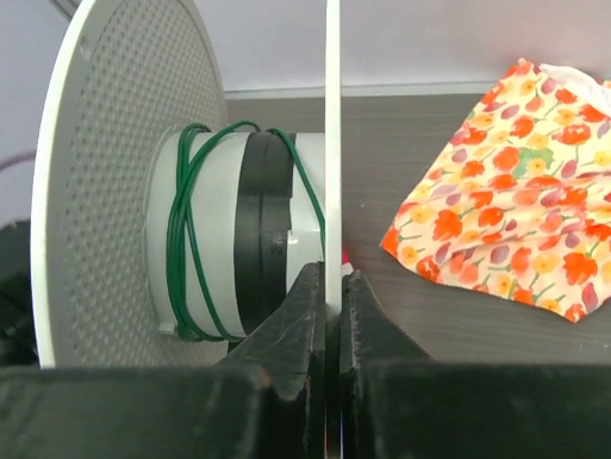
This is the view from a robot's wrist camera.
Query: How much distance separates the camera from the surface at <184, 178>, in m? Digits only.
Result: 0.177
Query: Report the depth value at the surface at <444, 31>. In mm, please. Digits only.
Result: 746
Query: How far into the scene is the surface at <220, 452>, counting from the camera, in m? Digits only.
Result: 0.033
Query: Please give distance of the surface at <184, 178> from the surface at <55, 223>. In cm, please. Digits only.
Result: 6.1
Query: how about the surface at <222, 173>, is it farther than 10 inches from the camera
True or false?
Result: false
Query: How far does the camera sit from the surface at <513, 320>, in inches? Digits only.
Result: 24.2
